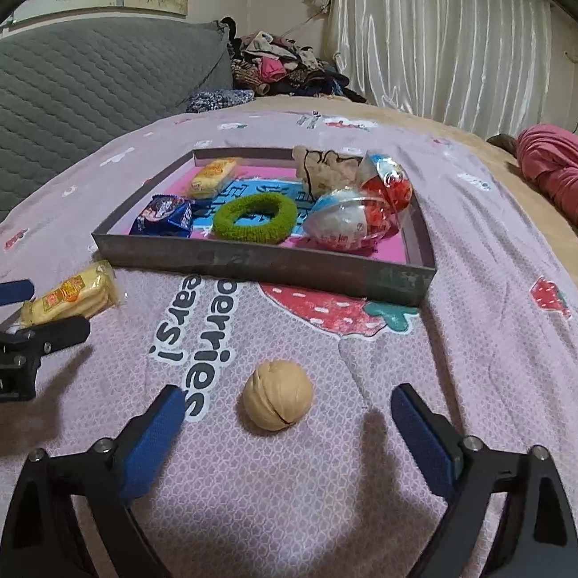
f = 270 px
| the tan walnut-like ball at pixel 278,394 est. width | 3.2 centimetres |
| front-most of the small toy at pixel 349,219, the tan walnut-like ball at pixel 278,394 | the tan walnut-like ball |
